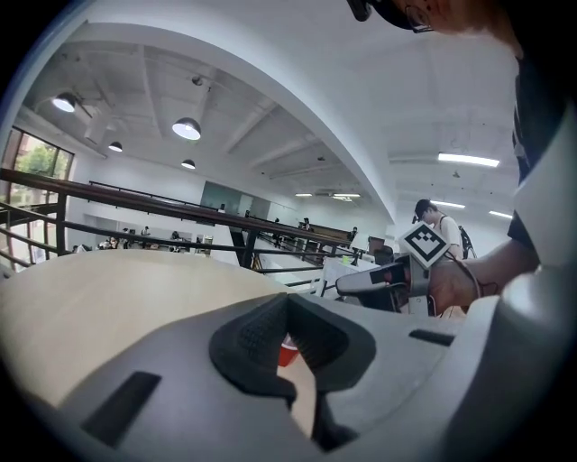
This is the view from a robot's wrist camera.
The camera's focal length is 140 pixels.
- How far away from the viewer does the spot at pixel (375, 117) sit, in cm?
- 201.0 centimetres
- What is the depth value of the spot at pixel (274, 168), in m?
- 6.089 metres
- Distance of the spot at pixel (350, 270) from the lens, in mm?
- 1250 millimetres
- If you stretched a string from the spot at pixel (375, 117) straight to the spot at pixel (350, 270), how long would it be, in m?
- 3.016 metres
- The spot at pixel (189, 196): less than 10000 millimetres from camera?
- yep
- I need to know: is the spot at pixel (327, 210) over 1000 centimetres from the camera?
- nope
